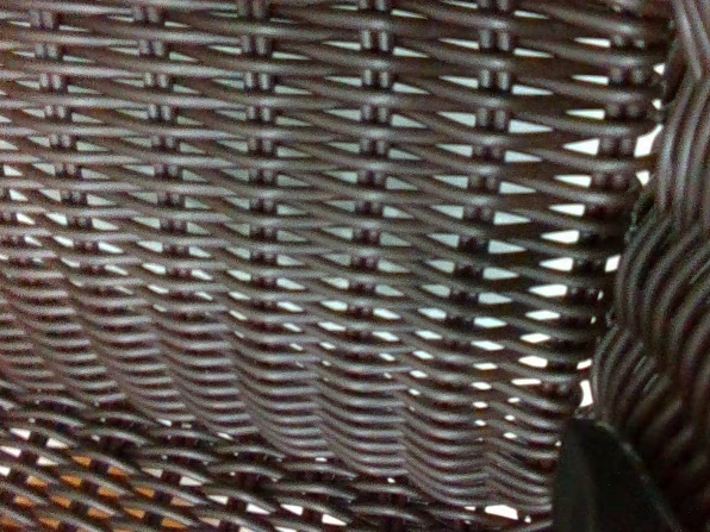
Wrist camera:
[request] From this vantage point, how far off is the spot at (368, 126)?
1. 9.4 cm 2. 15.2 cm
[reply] 2. 15.2 cm
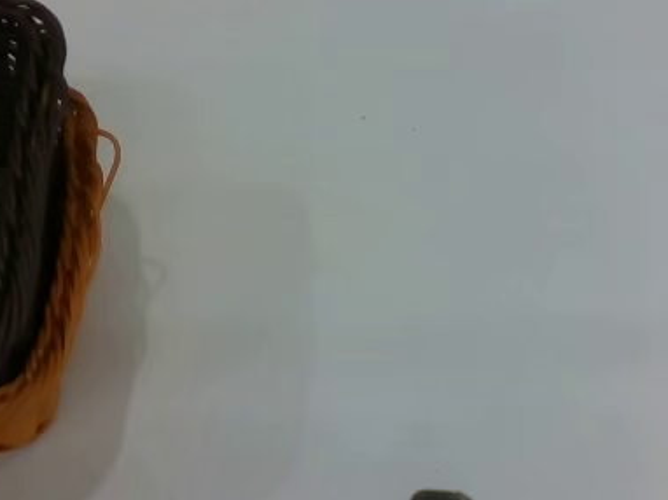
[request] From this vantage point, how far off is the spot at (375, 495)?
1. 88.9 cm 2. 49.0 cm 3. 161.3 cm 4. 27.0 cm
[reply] 2. 49.0 cm
